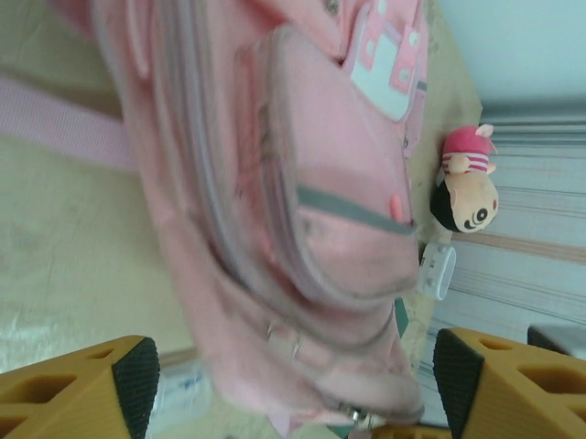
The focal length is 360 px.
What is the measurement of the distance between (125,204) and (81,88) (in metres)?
0.071

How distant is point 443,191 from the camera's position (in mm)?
591

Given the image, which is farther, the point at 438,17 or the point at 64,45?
the point at 438,17

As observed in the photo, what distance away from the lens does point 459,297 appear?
75.5 cm

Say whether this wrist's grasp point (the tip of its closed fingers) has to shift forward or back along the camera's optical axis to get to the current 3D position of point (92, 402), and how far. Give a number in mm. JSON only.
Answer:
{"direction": "back", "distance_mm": 27}

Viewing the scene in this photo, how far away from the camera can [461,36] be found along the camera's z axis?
65.6cm

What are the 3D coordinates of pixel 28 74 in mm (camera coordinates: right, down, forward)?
(-133, -74, 181)

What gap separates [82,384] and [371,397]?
135mm

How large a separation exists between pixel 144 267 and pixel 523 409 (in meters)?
0.229

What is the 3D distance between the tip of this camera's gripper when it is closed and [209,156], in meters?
0.087

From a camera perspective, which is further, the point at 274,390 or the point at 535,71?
the point at 535,71

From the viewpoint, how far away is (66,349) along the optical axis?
213 millimetres

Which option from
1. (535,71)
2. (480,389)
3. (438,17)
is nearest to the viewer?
(480,389)

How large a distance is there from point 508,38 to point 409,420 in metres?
0.704

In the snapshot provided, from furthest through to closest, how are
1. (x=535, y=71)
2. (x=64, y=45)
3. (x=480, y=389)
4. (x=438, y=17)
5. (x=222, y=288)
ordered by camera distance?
(x=535, y=71) > (x=438, y=17) > (x=64, y=45) > (x=222, y=288) > (x=480, y=389)

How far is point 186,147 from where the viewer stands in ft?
0.480

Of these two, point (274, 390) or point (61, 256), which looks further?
point (61, 256)

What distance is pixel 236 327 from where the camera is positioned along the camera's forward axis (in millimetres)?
157

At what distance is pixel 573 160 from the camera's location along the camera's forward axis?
69.3 centimetres

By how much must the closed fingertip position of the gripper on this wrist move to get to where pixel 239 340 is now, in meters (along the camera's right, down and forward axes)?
(-0.024, 0.019, 0.065)

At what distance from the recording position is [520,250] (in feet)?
2.324

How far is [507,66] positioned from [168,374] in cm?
79.0

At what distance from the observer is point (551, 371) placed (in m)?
0.070

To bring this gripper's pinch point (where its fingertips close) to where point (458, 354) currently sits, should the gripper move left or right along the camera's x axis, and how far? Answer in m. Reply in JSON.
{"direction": "right", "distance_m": 0.036}

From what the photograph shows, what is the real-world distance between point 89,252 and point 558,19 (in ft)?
2.393

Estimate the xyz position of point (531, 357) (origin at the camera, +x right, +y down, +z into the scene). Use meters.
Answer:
(0.049, 0.028, 0.072)

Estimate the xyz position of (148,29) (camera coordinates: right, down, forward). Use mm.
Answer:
(-57, -77, 145)
